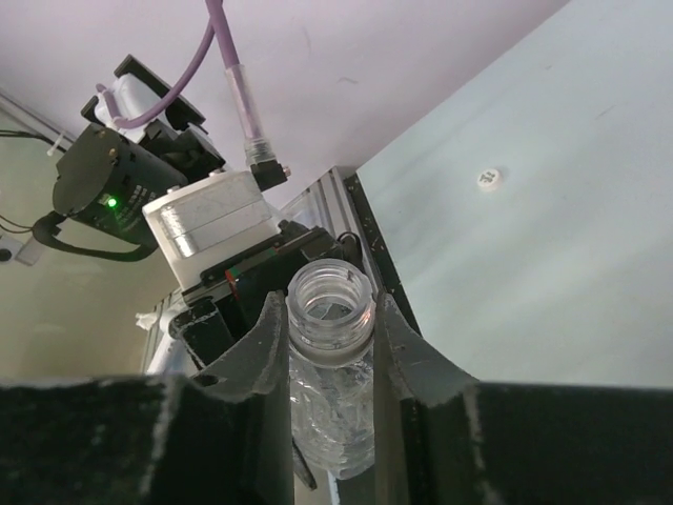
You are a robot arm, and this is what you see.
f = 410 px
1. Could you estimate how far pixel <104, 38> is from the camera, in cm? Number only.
60.7
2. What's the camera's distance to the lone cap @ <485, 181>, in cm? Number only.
54.0
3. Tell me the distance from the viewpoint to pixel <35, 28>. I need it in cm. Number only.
58.6
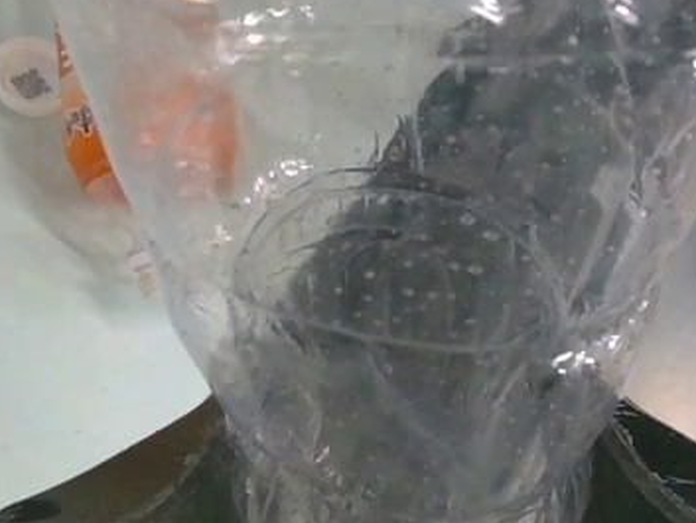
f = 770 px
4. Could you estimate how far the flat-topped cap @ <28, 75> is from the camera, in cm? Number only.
33.1
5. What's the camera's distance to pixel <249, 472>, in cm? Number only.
11.0
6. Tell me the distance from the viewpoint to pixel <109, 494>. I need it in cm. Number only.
8.4
